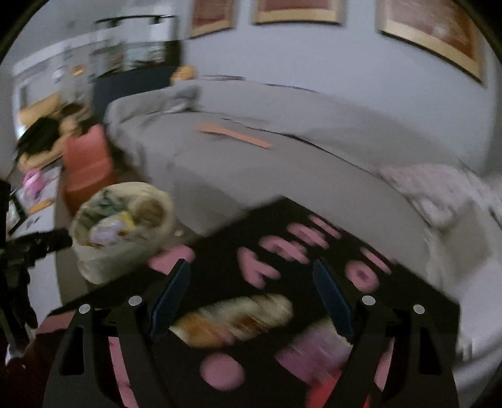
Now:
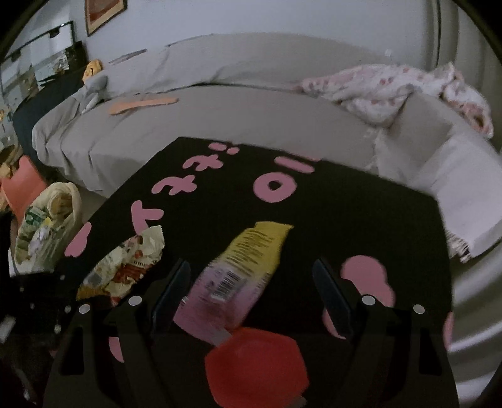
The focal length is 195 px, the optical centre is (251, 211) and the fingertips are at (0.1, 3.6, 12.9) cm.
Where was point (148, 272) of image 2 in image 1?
[269, 331]
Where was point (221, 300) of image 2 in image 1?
[327, 354]
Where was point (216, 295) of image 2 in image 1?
[325, 351]
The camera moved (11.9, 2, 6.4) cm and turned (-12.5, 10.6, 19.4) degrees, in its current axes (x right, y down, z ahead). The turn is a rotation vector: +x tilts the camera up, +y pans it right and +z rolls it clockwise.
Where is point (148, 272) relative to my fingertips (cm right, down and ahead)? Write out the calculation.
In image 1: (269, 331)
Lens distortion: too large to triangulate
Estimated depth ≈ 18.4 cm
Right of the camera ≈ -11.3 cm
Down from the camera ≈ 6.7 cm
Offset = (right, down, depth) - fingertips = (-11.3, 6.7, 18.4) - (0.1, 3.6, 12.9) = (-11.4, 3.1, 5.5) cm
Would closing now pinch that exact spot? no
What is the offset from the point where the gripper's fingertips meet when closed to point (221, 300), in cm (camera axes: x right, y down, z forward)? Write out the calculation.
In image 1: (327, 354)
Lens distortion: too large to triangulate
Estimated depth ≈ 14.5 cm
Right of the camera ≈ -2.4 cm
Down from the camera ≈ 7.3 cm
Offset = (right, down, depth) - fingertips = (-2.4, 7.3, 14.5) - (0.1, 3.6, 12.9) = (-2.5, 3.7, 1.6) cm
Would closing now pinch that exact spot? no
